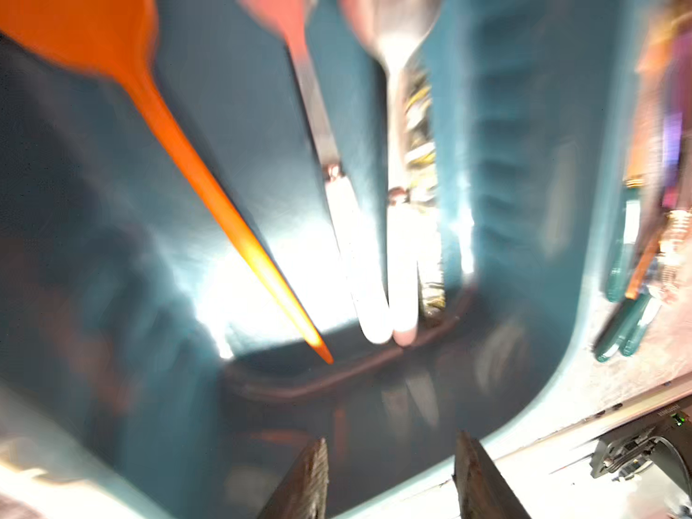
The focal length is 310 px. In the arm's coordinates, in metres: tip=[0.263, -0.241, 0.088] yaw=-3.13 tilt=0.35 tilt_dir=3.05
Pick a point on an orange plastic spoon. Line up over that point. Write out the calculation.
Orange plastic spoon: at (93, 36)
Where the gripper would land: (340, 311)
Offset right in the picture ≈ -0.060 m
Offset up in the picture ≈ 0.104 m
Picture right, in the arm's axes = (cos(yaw), sin(yaw)) = (cos(-3.13), sin(-3.13)) = (-1.000, -0.012)
Picture up, in the arm's axes = (-sin(yaw), cos(yaw)) = (0.012, -1.000)
Move = offset right * picture right + offset up * picture up = -0.060 * (-1.000, -0.012) + 0.104 * (0.012, -1.000) = (0.061, -0.103) m
Target = tip + move = (0.263, -0.241) + (0.061, -0.103) = (0.324, -0.344) m
Distance to move = sqrt(0.061^2 + (-0.103)^2) = 0.120 m
Already lined up (within 0.02 m)? 0.120 >= 0.02, so no
